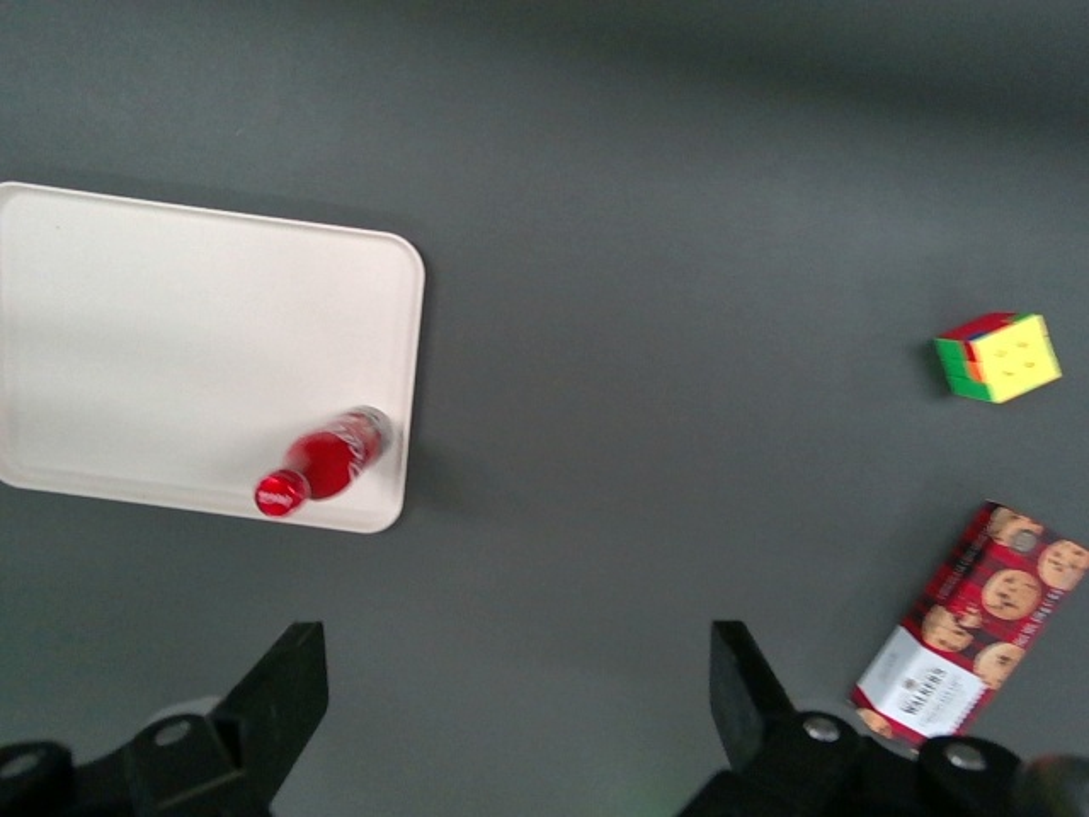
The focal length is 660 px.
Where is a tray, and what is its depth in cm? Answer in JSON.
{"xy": [169, 341], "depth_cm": 57.1}
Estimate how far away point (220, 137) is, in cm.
54.3
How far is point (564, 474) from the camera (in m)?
0.597
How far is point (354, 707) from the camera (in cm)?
63.7
